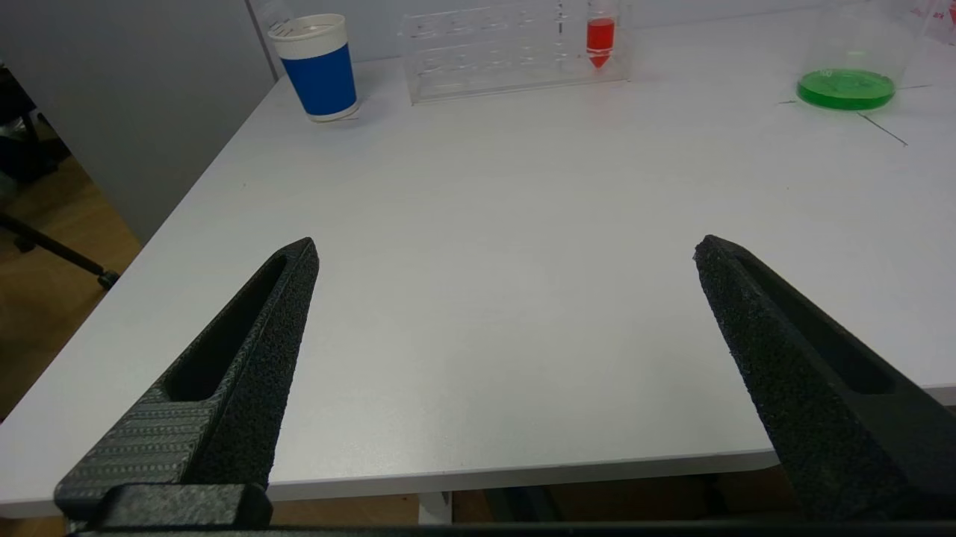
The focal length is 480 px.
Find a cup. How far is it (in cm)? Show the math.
Position in the image: (310, 39)
Edges: (287, 73), (351, 63)
Size in the image = sqrt((351 - 287)**2 + (73 - 63)**2) = 65 px
Actual size ~ 6.7 cm
Depth = focal length * actual size / size in the image = 480 * 6.7 / 65 = 49.5 cm
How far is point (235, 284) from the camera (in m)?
0.337
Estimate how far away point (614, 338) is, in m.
0.263
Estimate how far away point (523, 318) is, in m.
0.281
